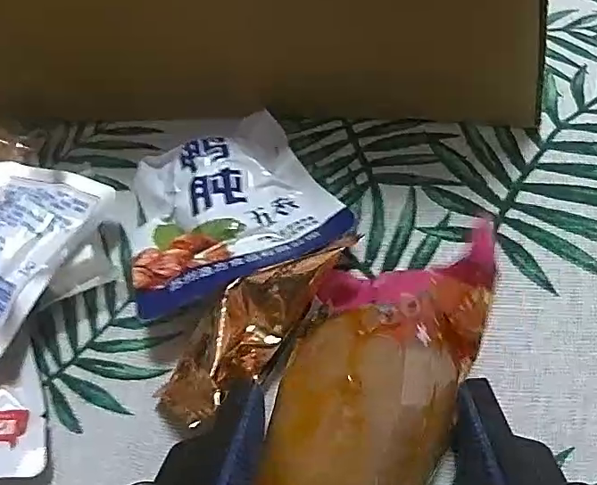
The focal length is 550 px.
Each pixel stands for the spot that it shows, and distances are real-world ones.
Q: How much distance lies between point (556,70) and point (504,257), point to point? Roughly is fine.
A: ~10 cm
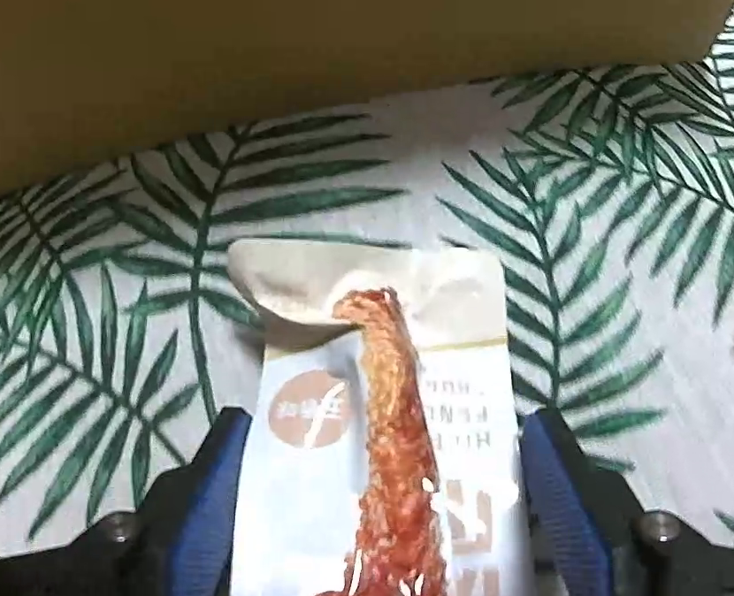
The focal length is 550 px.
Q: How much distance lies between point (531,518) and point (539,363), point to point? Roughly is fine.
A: ~4 cm
